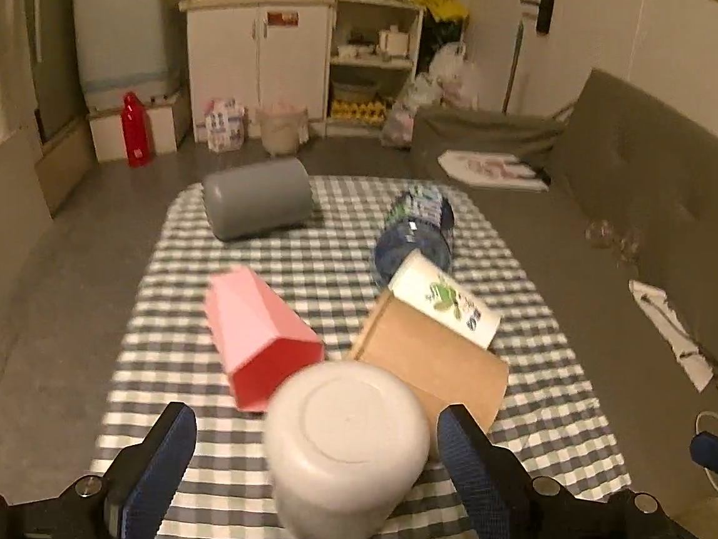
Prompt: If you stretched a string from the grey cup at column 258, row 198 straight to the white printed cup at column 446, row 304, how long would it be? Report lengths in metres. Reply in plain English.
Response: The white printed cup at column 446, row 304 lies at a distance from the grey cup at column 258, row 198 of about 0.210 metres.

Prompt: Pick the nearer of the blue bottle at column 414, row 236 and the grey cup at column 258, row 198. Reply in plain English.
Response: From the camera's viewpoint, the closer of the blue bottle at column 414, row 236 and the grey cup at column 258, row 198 is the blue bottle.

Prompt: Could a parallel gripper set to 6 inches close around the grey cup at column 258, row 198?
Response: Yes.

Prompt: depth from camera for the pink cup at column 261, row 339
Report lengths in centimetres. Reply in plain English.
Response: The depth of the pink cup at column 261, row 339 is 21.6 centimetres.

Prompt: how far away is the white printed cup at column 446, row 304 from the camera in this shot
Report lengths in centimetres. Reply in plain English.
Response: From the lens, the white printed cup at column 446, row 304 is about 25.2 centimetres away.

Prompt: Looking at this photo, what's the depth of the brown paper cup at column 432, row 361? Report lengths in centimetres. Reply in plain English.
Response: The distance between the lens and the brown paper cup at column 432, row 361 is 19.3 centimetres.

